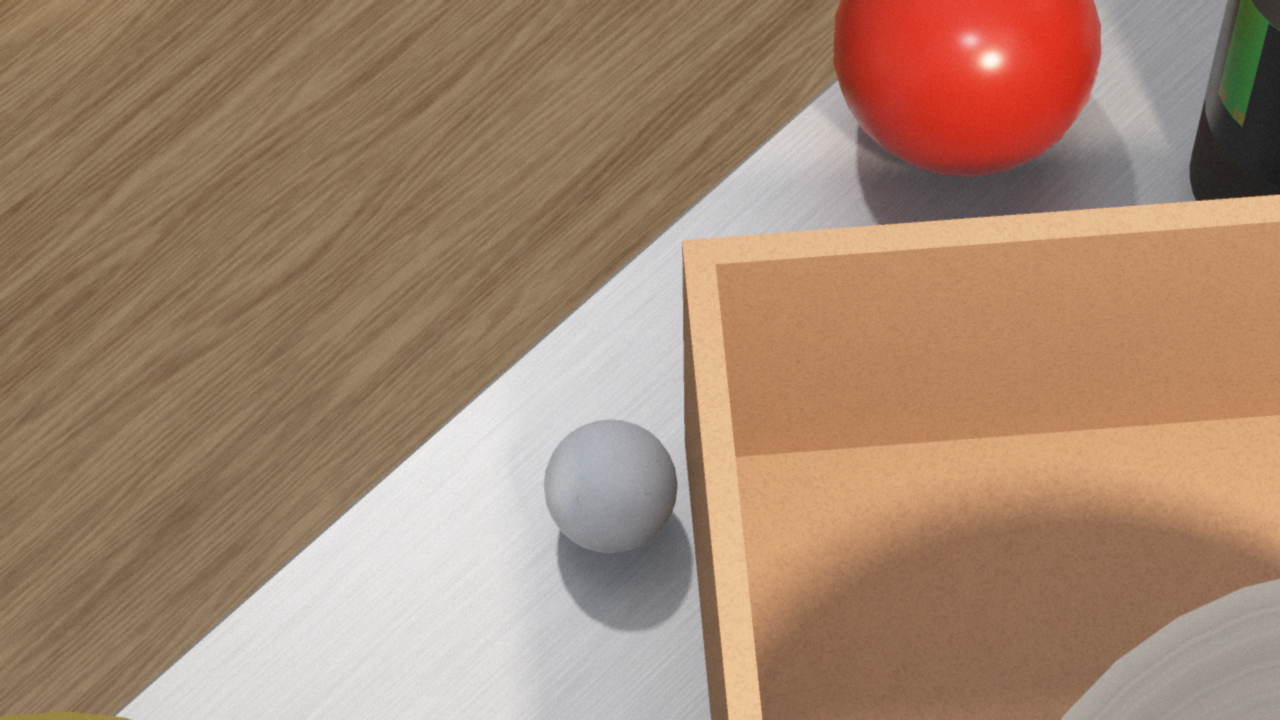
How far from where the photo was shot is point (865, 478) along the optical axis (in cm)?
103.7

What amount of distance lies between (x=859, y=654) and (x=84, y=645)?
107.7 centimetres

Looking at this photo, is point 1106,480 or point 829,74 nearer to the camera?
point 1106,480

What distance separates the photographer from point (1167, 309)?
0.98 meters

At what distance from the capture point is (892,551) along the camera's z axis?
102.5 centimetres

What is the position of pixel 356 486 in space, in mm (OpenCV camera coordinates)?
(-170, 76, 2057)

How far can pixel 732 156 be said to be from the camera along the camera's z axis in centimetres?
216.5

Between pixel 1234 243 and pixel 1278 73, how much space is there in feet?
0.23

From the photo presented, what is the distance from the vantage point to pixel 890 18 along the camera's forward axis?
103.9cm

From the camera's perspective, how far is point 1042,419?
1035mm

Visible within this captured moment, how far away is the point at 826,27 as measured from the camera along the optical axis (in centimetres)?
221.1

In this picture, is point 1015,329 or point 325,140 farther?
point 325,140

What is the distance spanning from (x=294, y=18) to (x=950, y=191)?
3.902 feet

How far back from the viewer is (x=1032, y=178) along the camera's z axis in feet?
3.58

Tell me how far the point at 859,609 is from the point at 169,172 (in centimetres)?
122.1

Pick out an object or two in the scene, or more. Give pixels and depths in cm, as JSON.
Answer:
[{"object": "ball", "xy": [610, 486], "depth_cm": 99.8}]

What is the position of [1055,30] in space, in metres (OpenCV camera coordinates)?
(0.126, -0.100, 1.037)

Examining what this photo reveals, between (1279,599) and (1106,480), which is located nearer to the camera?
(1279,599)
